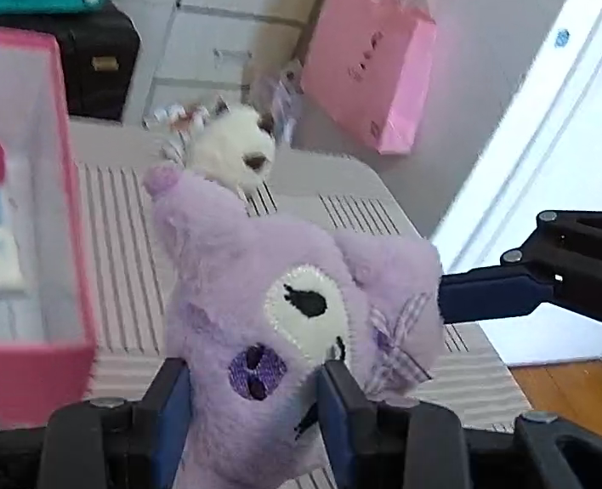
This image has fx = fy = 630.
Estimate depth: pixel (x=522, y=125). 1.024 m.
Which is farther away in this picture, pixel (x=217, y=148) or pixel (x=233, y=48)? Pixel (x=233, y=48).
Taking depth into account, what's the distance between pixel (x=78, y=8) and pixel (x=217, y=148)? 0.679 m.
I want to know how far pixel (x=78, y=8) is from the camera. 1.007 m.
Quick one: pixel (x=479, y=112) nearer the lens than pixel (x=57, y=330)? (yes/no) No.
